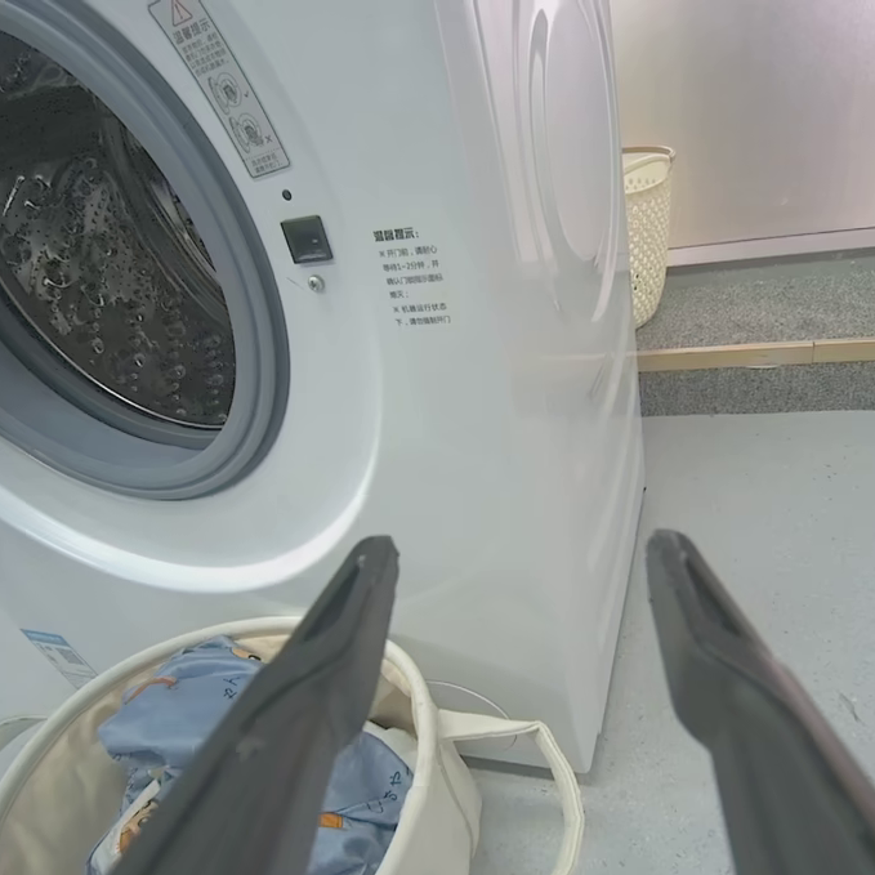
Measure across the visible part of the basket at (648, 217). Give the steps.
Actual span ≈ 25.6 cm
Edges: (648, 147), (648, 320)
Span in pixels = 320 − 147 = 173 px
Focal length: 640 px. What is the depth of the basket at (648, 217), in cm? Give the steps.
Distance from the camera = focal length × actual span ÷ span in pixels = 640 × 25.6 ÷ 173 = 94.7 cm
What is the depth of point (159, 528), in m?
0.51
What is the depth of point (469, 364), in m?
0.32
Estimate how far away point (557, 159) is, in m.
0.39
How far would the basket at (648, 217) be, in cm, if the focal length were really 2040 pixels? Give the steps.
Distance from the camera = focal length × actual span ÷ span in pixels = 2040 × 25.6 ÷ 173 = 301.9 cm
